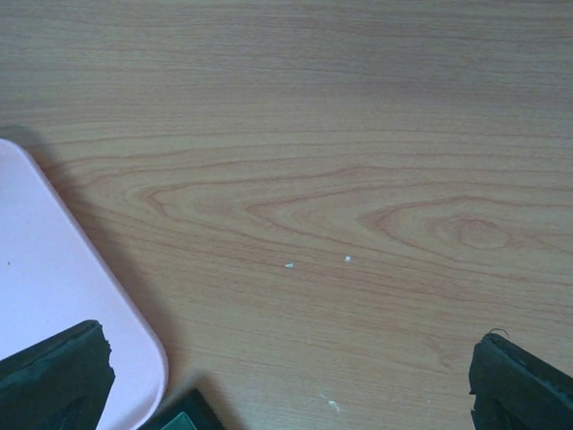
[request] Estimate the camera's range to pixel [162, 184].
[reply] about 25.1 cm
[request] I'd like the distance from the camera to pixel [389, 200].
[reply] about 22.7 cm
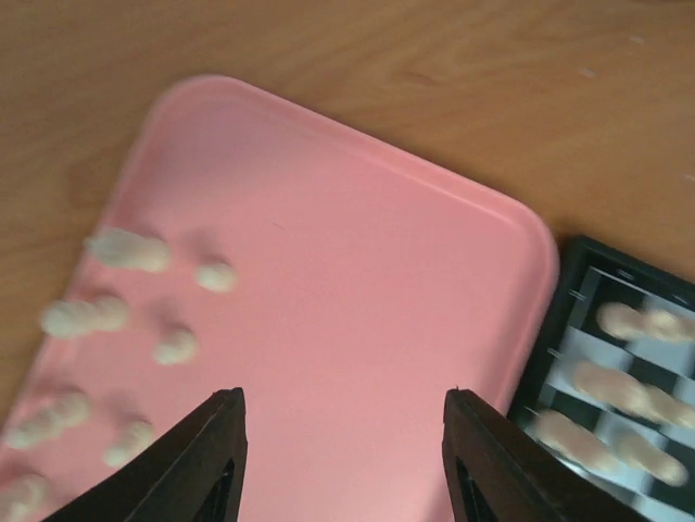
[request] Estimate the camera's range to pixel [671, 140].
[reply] about 24.0 cm
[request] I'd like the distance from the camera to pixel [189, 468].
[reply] about 6.3 cm
